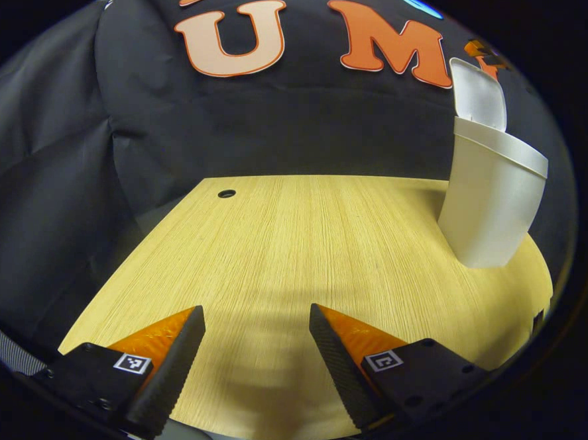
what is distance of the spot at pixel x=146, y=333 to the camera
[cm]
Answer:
The camera is 8 centimetres from the spot at pixel x=146, y=333.
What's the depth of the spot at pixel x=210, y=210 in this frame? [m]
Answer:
That's 0.44 metres.
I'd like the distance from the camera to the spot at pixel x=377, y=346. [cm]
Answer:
I'd estimate 8 centimetres.
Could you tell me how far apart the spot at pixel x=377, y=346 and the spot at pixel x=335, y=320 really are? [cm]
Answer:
It comes to 4 centimetres.
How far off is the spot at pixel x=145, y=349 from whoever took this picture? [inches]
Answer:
Roughly 3 inches from the viewpoint.
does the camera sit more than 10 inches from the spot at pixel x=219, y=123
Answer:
Yep
